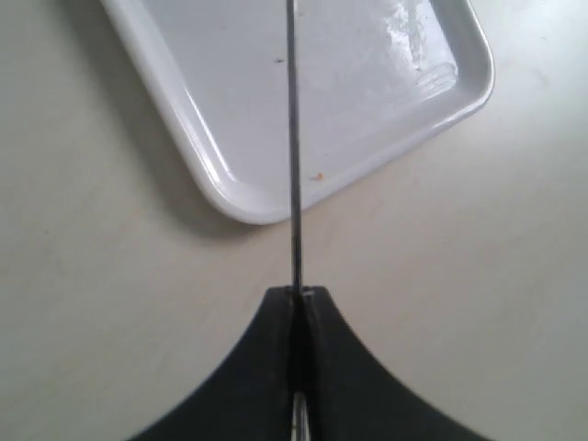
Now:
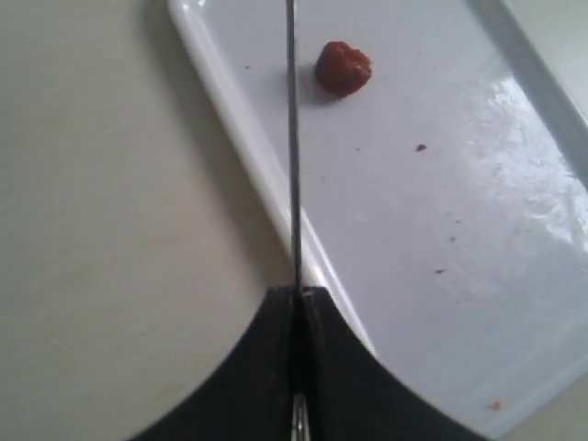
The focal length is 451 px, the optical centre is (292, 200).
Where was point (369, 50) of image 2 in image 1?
out of view
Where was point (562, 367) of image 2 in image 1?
[387, 150]
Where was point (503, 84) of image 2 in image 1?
out of view
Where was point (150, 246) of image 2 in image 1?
out of view
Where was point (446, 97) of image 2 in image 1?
out of view
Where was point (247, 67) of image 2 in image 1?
out of view
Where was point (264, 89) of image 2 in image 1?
out of view
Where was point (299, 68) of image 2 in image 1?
out of view
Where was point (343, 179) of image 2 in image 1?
out of view
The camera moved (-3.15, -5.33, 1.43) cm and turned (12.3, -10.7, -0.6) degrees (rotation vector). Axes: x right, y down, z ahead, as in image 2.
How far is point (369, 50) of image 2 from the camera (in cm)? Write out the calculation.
Same point in image 1: out of view, so can't triangulate
Estimated depth ≈ 24.7 cm
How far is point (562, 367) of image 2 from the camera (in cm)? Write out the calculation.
Same point in image 1: (387, 150)
Lens distortion: small
With the camera's turn undone = (387, 150) rotated by (-12.3, 10.7, 0.6) degrees = (480, 249)
Shift in y = 249 - 367 = -118 px
Pixels from centre = 249 - 200 = 49 px
Depth = (focal length × move down - pixels from centre × move ahead) / shift = (451 × (-5.33) - 49 × 1.43) / (-118) = (-2403.83 - 70.07) / (-118) = -2473.9 / (-118) = 21.0 cm
